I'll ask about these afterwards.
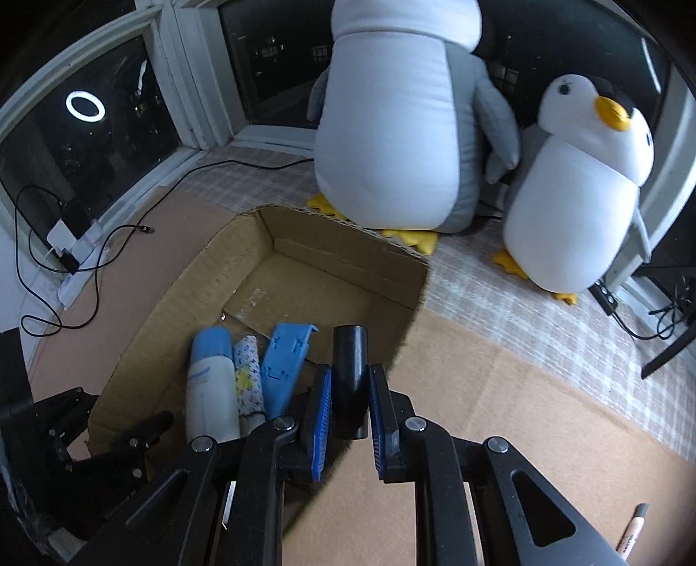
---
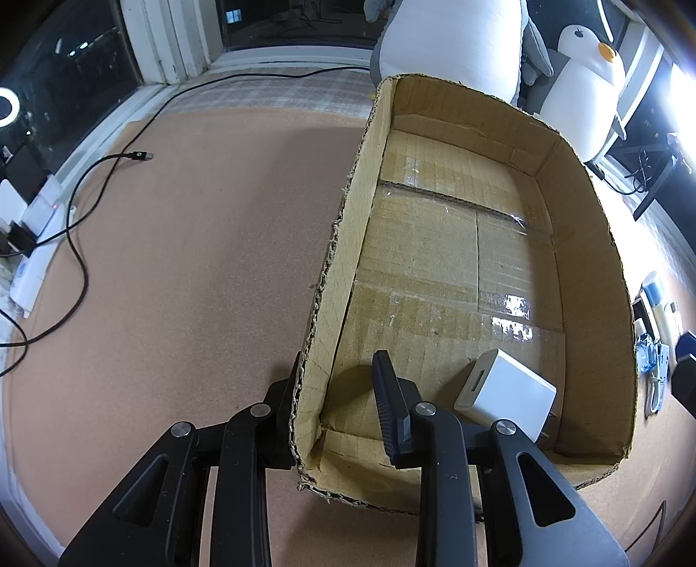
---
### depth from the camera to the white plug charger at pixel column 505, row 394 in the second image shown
The white plug charger at pixel column 505, row 394 in the second image shown has a depth from the camera of 102 mm.

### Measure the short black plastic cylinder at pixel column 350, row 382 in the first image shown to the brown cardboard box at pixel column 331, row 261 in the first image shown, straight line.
Between the short black plastic cylinder at pixel column 350, row 382 in the first image shown and the brown cardboard box at pixel column 331, row 261 in the first image shown, the distance is 138 mm.

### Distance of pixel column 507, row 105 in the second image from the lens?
Pixel column 507, row 105 in the second image appears at a camera distance of 156 mm.

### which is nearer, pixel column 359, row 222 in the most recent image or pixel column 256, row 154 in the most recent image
Pixel column 359, row 222 in the most recent image and pixel column 256, row 154 in the most recent image differ in depth, and the closer of them is pixel column 359, row 222 in the most recent image.

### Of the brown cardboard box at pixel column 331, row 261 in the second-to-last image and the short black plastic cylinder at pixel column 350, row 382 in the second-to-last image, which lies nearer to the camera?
Measured from the camera, the closer of the brown cardboard box at pixel column 331, row 261 in the second-to-last image and the short black plastic cylinder at pixel column 350, row 382 in the second-to-last image is the short black plastic cylinder.

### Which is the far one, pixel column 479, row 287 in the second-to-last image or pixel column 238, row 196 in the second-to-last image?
Of pixel column 479, row 287 in the second-to-last image and pixel column 238, row 196 in the second-to-last image, the camera is farther from pixel column 238, row 196 in the second-to-last image.

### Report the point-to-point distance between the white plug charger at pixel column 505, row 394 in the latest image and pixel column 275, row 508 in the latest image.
Measured point to point, the white plug charger at pixel column 505, row 394 in the latest image and pixel column 275, row 508 in the latest image are 129 mm apart.

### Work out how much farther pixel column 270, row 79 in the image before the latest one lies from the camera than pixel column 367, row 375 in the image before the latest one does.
The camera's distance to pixel column 270, row 79 in the image before the latest one is greater than its distance to pixel column 367, row 375 in the image before the latest one by 228 mm.

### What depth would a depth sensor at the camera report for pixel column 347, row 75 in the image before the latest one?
Pixel column 347, row 75 in the image before the latest one has a depth from the camera of 159 mm.

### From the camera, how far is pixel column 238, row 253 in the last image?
The camera sees pixel column 238, row 253 in the last image at a depth of 162 mm.

